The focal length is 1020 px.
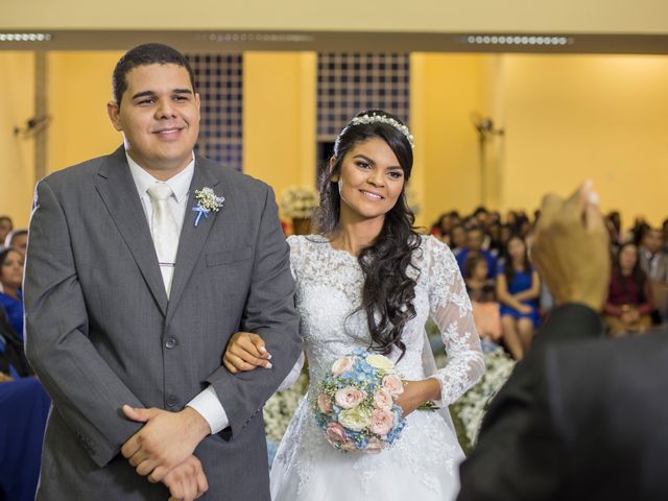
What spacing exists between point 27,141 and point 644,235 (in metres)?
11.4

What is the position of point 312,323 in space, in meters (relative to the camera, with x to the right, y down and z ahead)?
(-0.07, 0.25, 3.53)

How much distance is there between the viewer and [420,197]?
21.1m

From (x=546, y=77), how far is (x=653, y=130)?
211 cm

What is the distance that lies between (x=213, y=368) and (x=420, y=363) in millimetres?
1083

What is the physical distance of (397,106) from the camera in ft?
70.7

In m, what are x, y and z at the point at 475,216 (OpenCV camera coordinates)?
(2.09, -0.50, 15.04)

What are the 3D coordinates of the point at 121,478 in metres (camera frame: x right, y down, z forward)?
(-0.55, 0.59, 2.62)

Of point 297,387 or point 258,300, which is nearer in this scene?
point 258,300

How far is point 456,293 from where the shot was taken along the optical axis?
139 inches

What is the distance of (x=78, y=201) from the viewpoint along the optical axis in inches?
107

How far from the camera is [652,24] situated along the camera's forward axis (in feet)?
36.8

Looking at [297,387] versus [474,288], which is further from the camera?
[474,288]

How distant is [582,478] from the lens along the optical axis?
1.23 meters

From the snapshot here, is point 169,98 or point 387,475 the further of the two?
point 387,475

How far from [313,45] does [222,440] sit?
948 cm

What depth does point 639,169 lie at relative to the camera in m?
18.0

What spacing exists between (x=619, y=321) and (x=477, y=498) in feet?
30.7

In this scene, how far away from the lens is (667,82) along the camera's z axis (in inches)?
702

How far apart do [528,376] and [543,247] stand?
312mm

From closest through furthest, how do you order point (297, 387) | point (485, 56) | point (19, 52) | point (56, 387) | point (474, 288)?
point (56, 387), point (297, 387), point (474, 288), point (19, 52), point (485, 56)

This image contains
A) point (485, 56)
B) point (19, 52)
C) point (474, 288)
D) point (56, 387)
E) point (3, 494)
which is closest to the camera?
point (56, 387)

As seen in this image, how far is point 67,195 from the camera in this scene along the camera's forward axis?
107 inches
